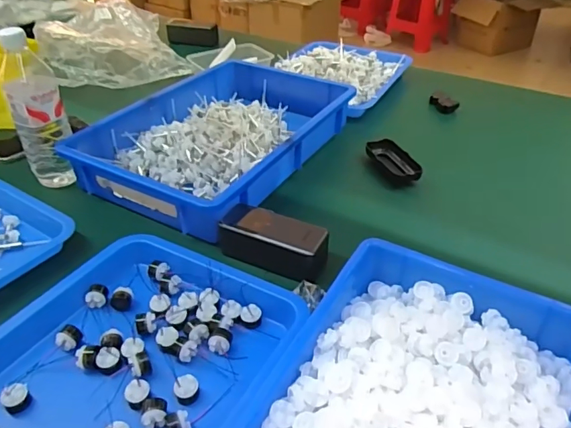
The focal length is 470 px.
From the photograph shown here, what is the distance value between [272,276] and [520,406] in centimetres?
30.6

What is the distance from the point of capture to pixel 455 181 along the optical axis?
0.918 m

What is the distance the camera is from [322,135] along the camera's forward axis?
811 mm

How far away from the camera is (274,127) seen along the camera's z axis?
81.6 centimetres

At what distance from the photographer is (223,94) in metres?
0.968

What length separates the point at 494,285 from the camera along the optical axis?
1.604 feet

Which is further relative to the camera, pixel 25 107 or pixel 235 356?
pixel 25 107

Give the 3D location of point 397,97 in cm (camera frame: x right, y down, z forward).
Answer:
(24.1, -25.0, 100.5)

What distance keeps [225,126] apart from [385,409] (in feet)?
1.771

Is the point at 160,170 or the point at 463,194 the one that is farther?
the point at 463,194

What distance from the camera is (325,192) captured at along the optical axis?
2.425 feet

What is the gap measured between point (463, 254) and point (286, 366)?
1.908 ft

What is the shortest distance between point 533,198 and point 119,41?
925 millimetres

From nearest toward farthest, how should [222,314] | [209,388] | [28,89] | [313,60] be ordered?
[209,388] < [222,314] < [28,89] < [313,60]

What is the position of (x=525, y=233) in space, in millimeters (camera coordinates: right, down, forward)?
(451, 35, 881)

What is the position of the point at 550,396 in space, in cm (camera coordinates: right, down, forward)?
(22.1, 15.2, 39.4)

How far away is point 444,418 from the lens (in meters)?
0.375

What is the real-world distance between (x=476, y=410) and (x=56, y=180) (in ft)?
2.203

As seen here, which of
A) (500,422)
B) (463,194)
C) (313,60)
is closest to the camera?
(500,422)

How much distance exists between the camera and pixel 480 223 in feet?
2.959

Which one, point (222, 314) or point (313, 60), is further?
point (313, 60)

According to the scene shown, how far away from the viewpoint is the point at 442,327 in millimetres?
464

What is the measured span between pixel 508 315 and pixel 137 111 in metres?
0.628
